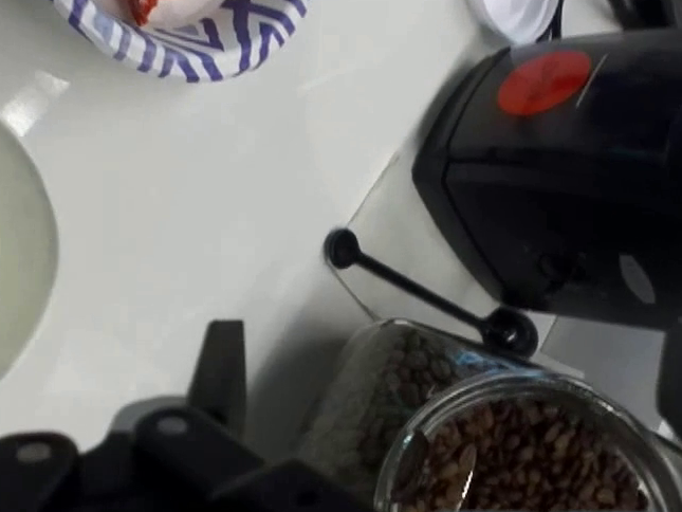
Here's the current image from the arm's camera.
Camera-to-point (329, 190) range? Answer in millimetres. Roughly is fine. Just the number.
412

Camera-to-black scoop near (411, 282) range? Answer in millimetres. Roughly is fine. Just the number.
459

Camera-to-point (68, 388) range? Answer in millimetres. Roughly is fine. Just the number.
321

Camera-to-jar near (459, 357) range? Answer in millimetres. Roughly is fine. Just the number.
343

